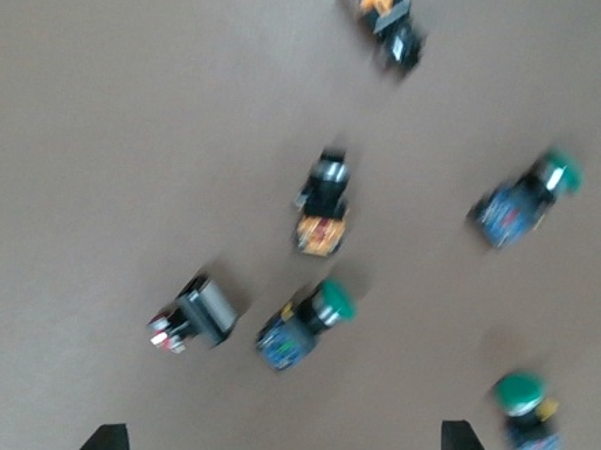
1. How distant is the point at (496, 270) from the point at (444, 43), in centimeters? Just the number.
18.6
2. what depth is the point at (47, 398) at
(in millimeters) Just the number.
453
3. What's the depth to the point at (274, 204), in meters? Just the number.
0.418
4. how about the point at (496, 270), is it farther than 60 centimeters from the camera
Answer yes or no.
No.
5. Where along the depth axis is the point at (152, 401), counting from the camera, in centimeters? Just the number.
45.5
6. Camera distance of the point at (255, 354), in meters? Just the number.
0.447
